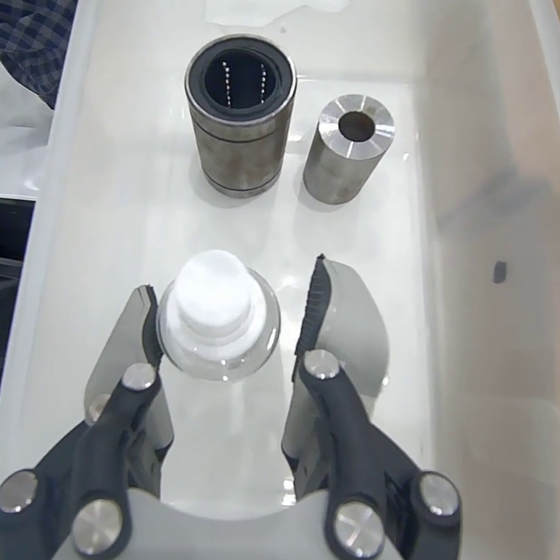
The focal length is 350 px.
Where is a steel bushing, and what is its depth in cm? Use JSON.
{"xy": [350, 149], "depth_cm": 16.9}
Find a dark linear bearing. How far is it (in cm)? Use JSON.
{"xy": [240, 125], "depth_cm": 15.2}
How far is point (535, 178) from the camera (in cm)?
13.1
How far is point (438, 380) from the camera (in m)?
0.193
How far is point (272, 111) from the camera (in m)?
0.152
